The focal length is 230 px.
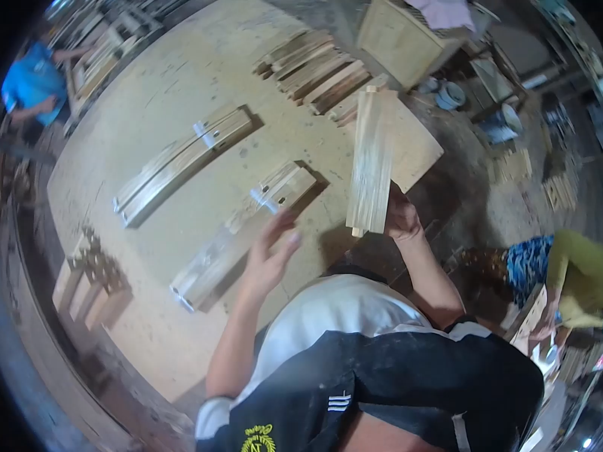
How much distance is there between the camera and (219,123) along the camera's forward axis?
0.512 meters

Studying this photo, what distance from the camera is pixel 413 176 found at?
0.567 meters

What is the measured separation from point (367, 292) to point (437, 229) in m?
1.345

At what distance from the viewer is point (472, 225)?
137.6cm

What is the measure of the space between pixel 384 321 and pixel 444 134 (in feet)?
5.326

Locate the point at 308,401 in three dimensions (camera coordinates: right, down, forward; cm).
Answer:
(0.2, 18.4, 19.2)

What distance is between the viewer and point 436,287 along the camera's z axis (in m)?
0.377

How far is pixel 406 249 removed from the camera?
1.377 ft

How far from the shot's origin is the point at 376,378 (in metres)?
0.191

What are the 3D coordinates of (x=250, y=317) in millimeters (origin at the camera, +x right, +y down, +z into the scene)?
(-85, 144, 345)

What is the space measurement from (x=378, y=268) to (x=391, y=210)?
3.663 feet

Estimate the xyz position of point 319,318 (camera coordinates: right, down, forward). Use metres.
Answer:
(0.024, 0.132, 0.312)

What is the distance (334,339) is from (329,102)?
57.8 cm

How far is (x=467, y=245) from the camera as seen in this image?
4.500 feet

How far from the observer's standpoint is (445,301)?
36.2 cm

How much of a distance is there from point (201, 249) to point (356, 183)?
389 millimetres

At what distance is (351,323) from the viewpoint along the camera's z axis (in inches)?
11.13

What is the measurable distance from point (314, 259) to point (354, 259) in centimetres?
85.9
